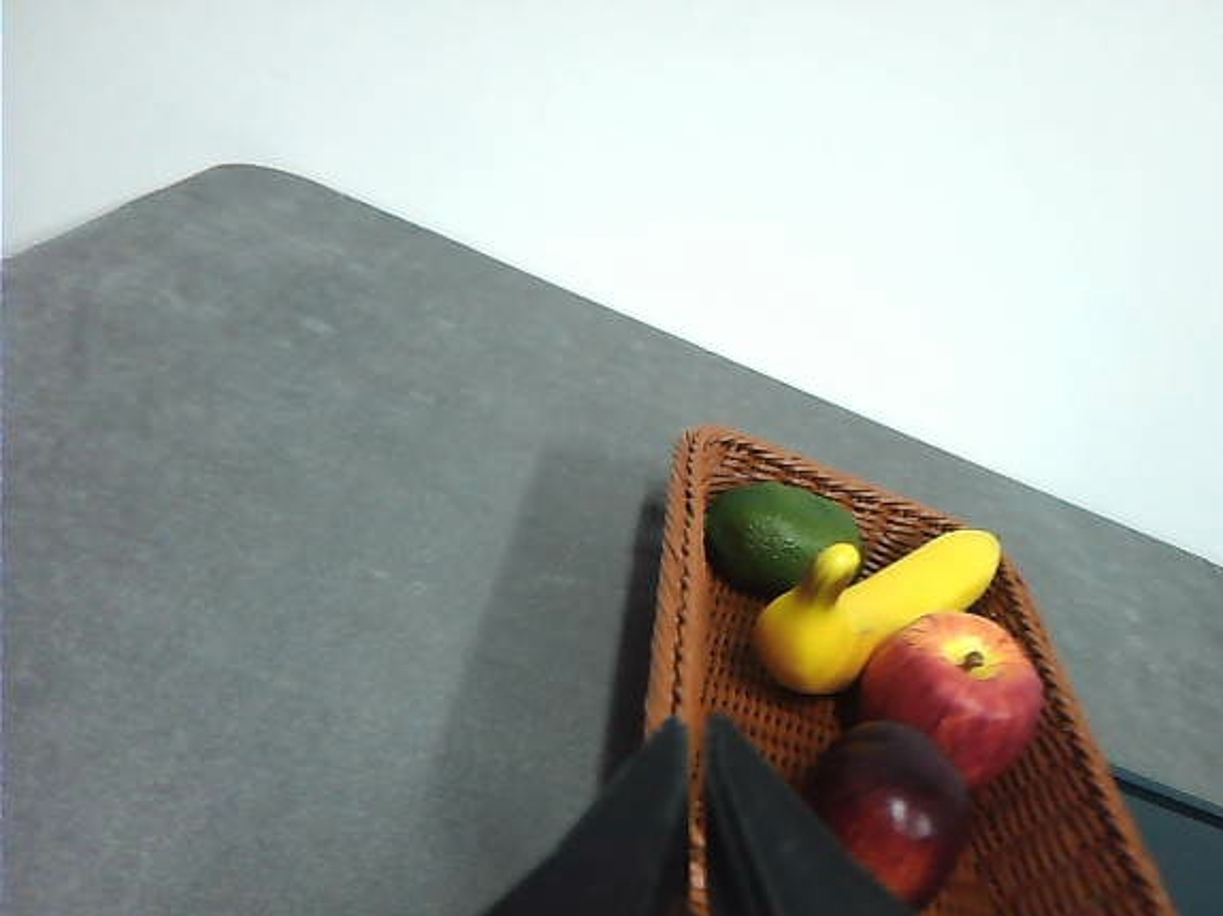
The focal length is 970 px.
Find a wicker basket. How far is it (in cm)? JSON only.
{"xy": [674, 638], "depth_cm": 34.1}
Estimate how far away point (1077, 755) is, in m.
0.394
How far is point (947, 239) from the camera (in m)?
0.715
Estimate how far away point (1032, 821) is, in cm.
38.8
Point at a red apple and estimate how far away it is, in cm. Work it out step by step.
Pixel: (951, 693)
Edges: (885, 643), (1032, 737)
Apparent size = sqrt((1032 - 885)^2 + (737 - 643)^2) = 174 px
True size ≈ 6.7 cm
Depth = focal length * true size / apparent size = 970 * 6.7 / 174 = 37.4 cm
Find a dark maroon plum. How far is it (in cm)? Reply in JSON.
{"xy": [893, 806], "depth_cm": 31.5}
